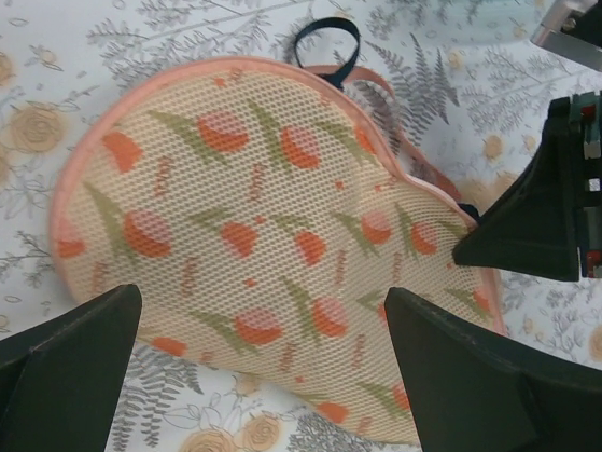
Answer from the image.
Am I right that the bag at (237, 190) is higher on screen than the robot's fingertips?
yes
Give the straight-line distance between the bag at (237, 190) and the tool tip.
~3.5 inches
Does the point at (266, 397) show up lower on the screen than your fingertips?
yes
